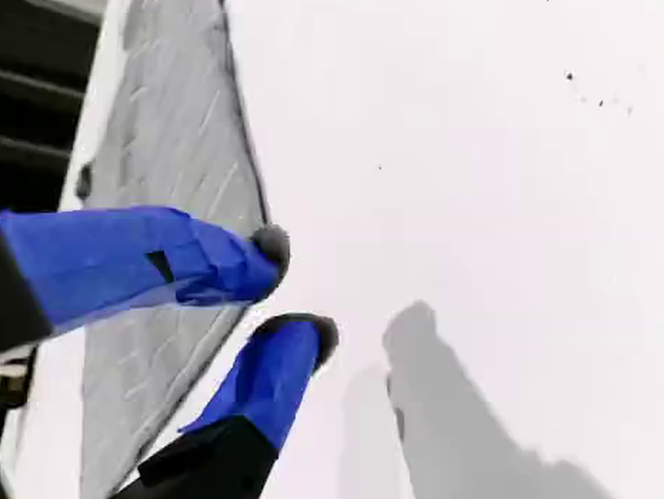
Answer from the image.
The surface at (497, 469) is how far from the camera? In m, please. Leave out the unit.
Answer:
0.124
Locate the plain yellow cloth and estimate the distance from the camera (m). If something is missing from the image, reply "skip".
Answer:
skip
What's the distance to the towel at (173, 163) from the camera position? In m, please. Leave out the unit. If something is missing from the image, reply "skip".
Answer:
0.359
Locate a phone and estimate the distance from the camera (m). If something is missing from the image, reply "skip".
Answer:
skip
